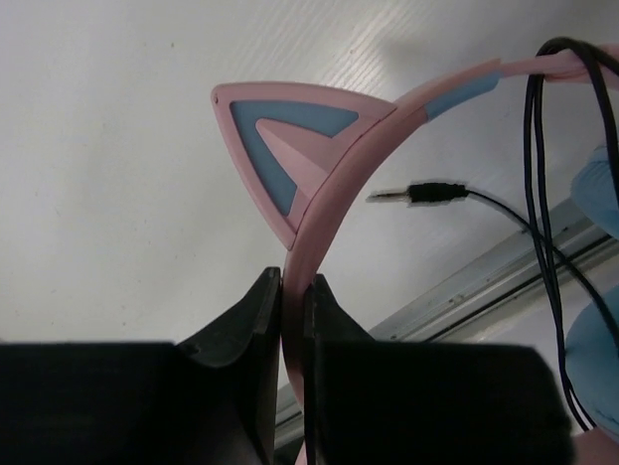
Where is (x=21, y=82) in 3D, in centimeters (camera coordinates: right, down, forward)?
(-22.7, -11.8, 30.6)

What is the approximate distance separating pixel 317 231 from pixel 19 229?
16.14 inches

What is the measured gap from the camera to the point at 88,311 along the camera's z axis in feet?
1.41

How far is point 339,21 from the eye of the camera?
0.21 m

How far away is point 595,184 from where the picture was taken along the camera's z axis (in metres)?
0.14

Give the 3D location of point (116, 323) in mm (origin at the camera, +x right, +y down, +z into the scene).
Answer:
(-210, 99, 423)

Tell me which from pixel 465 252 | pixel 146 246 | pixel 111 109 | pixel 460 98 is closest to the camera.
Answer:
pixel 460 98

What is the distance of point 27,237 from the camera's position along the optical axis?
15.75 inches

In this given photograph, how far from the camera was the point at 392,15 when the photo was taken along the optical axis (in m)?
0.20

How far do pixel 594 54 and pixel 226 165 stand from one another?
225 mm

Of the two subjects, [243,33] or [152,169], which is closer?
[243,33]

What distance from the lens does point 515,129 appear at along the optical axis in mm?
213

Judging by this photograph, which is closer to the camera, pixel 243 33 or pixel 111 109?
pixel 243 33

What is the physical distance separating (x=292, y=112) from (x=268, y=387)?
0.07m

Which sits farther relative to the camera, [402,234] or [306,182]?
[402,234]

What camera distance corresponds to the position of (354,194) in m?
0.12

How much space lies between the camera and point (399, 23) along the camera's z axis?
0.21 metres

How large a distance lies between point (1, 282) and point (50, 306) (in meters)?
0.07

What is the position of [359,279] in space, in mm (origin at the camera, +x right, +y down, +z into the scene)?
(38, 36, 295)

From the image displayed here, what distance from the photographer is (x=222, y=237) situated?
0.32 meters

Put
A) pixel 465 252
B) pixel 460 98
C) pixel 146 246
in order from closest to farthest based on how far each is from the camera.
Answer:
pixel 460 98 → pixel 465 252 → pixel 146 246

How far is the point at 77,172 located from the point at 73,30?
0.12m

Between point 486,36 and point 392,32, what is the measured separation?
4.7cm
